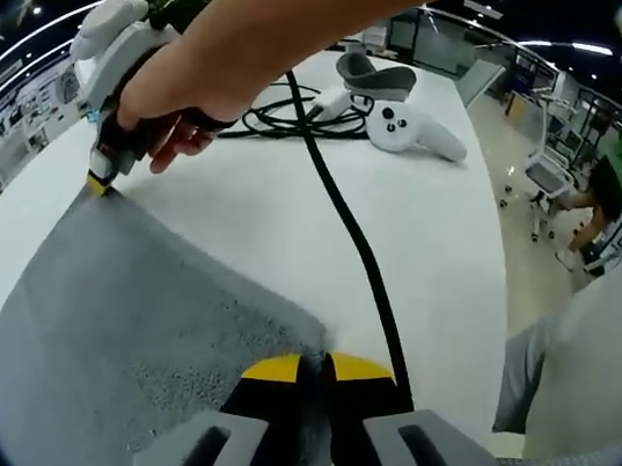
Check whether the distance from the camera to the spot at (143,319) is below 9cm.
1) No
2) Yes
Answer:
1) No
Please tell me whether the white controller near (409,130) or the spot at (224,258) is farther from the camera.
1) the spot at (224,258)
2) the white controller near (409,130)
Answer:
2) the white controller near (409,130)
Looking at this photo, what's the depth of the spot at (291,133)?
1) 61cm
2) 14cm
3) 29cm
4) 129cm
Answer:
3) 29cm
Tell me if the spot at (255,261) is farther away than the spot at (511,195).
1) Yes
2) No
Answer:
2) No
Compute the depth of the spot at (187,79) in camera coordinates.
1) 19cm
2) 9cm
Answer:
2) 9cm
What is the distance between the spot at (255,261) and the white controller near (409,130), measured point to point?
1) 14cm
2) 23cm
Answer:
2) 23cm
Checking: how far is the spot at (327,282) from my camera right now?
1) 35cm
2) 16cm
3) 7cm
4) 75cm
Answer:
2) 16cm
